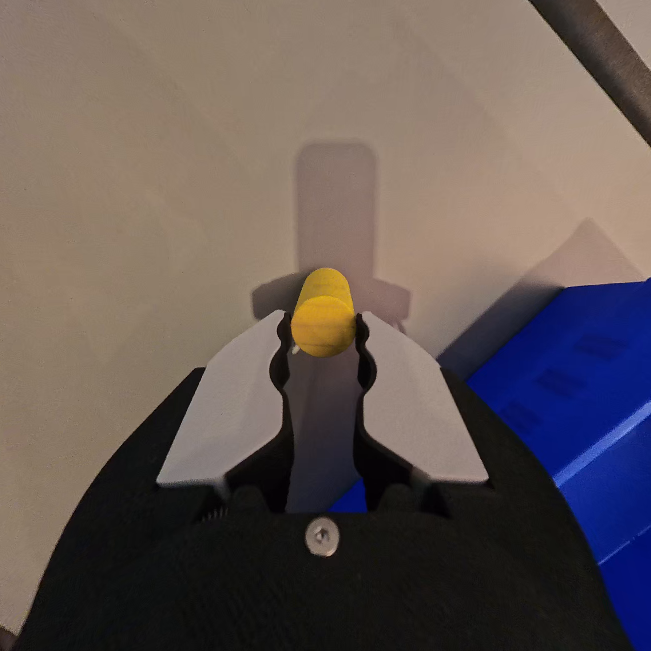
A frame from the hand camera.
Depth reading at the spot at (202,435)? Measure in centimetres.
7.2

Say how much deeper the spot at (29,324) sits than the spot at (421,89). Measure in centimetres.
2.6

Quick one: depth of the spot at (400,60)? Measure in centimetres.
16.9

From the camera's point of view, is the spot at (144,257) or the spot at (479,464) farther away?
spot at (144,257)

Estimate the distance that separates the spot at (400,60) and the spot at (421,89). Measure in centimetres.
1.9

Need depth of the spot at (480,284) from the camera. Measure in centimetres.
19.0

